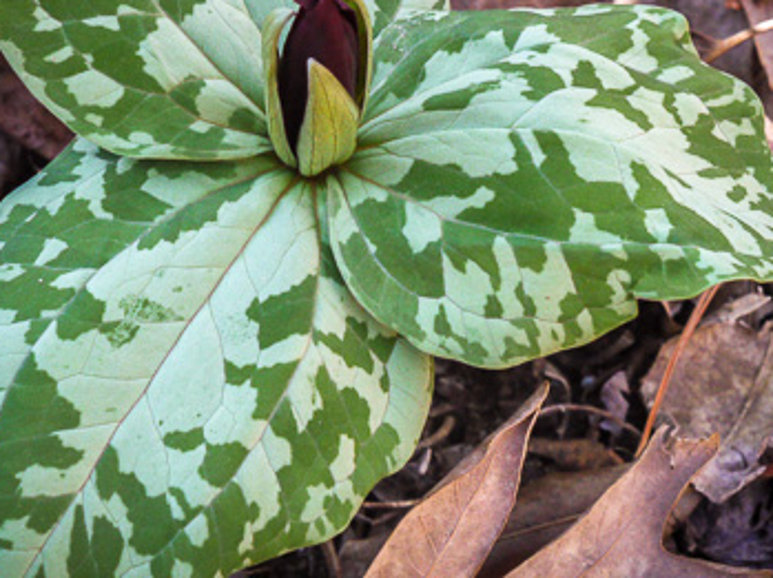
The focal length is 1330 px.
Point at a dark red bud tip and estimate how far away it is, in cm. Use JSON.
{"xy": [320, 45], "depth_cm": 22.1}
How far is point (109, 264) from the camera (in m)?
0.224
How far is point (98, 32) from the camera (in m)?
0.232
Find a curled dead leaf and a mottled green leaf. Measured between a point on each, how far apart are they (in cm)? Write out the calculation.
Curled dead leaf: pixel (729, 397), depth: about 27.3 cm
Mottled green leaf: pixel (554, 180), depth: about 22.4 cm
Difference across the image: about 6.0 cm
Depth difference = 27.3 - 22.4 = 4.9 cm
Total distance = sqrt(difference across the image^2 + depth difference^2) = sqrt(6.0^2 + 4.9^2) = 7.7 cm
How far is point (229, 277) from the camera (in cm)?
22.5
